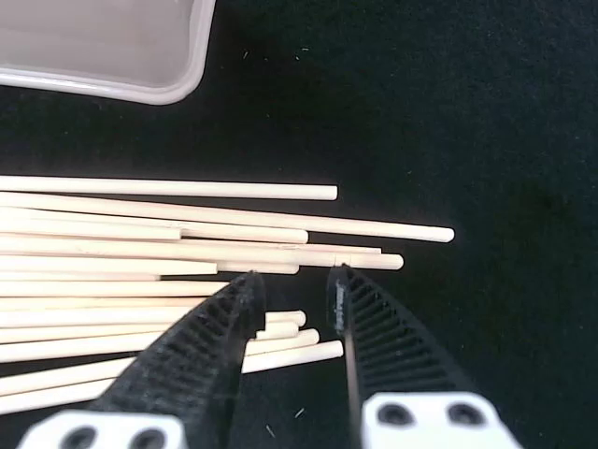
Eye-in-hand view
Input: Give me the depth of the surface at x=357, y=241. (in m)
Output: 0.165 m
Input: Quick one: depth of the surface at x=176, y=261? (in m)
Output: 0.154 m
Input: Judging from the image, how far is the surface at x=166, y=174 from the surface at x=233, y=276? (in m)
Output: 0.047 m
